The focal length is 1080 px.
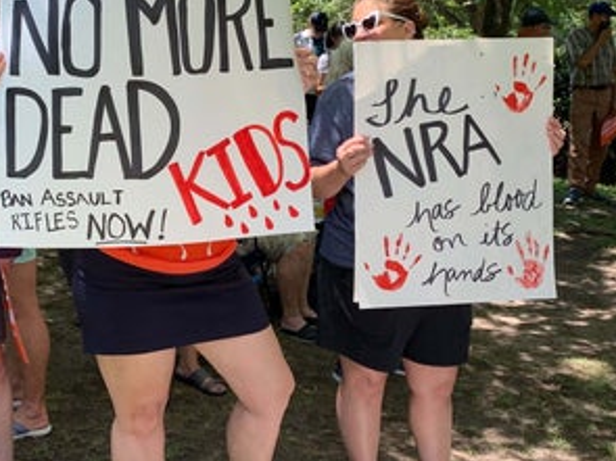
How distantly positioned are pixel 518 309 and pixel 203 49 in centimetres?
450

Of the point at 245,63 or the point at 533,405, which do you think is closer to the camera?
the point at 245,63

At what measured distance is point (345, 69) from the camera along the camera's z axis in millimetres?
4509

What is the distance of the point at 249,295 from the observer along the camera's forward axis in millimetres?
2956

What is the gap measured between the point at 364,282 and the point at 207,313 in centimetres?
51

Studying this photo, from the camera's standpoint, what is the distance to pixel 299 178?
283cm

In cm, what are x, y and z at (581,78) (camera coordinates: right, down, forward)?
(265, -148, 1097)

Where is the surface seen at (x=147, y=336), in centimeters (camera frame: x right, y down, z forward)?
(-42, 28, 278)

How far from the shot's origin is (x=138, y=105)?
2716mm

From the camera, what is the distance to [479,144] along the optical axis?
3.23 metres

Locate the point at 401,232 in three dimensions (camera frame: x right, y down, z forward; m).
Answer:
(0.27, 0.01, 3.16)

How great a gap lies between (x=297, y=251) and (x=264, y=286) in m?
0.41

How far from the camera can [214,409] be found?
4.69 metres

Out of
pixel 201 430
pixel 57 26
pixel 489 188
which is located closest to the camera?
pixel 57 26

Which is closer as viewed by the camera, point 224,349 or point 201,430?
point 224,349

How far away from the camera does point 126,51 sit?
2703mm

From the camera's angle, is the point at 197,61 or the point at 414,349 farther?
the point at 414,349

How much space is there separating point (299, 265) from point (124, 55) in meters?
3.24

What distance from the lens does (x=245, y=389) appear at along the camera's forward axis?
2.96 m

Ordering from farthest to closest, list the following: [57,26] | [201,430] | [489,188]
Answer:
[201,430]
[489,188]
[57,26]

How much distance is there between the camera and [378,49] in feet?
9.99

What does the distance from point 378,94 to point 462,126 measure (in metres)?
0.29

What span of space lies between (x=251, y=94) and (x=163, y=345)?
2.26 ft
